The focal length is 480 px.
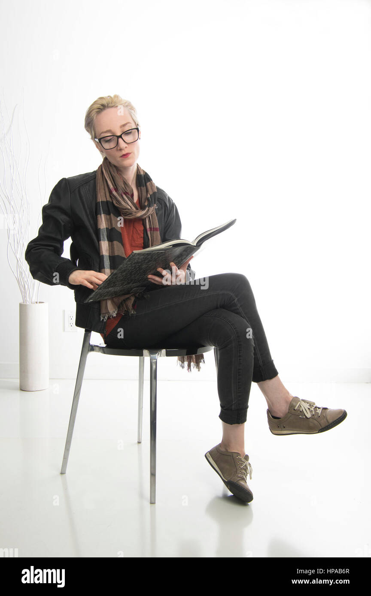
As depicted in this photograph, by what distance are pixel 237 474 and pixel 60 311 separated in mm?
1810

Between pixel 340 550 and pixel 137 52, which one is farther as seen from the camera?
pixel 137 52

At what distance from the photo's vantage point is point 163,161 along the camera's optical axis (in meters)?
2.74

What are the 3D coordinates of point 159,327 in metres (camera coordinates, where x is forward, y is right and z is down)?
(1.30, -0.07, 0.08)

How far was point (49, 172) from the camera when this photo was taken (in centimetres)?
273

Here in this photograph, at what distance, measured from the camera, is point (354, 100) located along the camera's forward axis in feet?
8.93

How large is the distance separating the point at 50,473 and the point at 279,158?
2073 mm

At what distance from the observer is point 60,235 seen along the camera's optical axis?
1.41 m

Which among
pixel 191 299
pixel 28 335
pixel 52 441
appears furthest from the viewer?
pixel 28 335

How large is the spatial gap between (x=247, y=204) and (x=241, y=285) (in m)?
1.54

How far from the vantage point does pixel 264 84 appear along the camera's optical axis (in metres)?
2.71

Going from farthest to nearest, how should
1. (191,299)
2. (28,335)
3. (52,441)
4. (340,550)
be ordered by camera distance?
(28,335), (52,441), (191,299), (340,550)

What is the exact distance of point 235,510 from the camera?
1247 mm

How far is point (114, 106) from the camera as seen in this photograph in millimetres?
1436

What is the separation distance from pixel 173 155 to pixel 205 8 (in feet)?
2.73

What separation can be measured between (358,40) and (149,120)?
1.26m

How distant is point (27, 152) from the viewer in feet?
8.92

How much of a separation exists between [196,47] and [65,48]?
0.74 meters

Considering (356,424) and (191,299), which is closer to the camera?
(191,299)

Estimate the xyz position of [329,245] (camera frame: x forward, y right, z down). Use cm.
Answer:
(278, 84, -31)

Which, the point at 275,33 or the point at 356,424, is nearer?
the point at 356,424

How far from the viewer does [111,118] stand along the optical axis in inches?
56.1

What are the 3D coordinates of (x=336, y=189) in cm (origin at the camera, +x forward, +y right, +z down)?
(276, 88, -63)
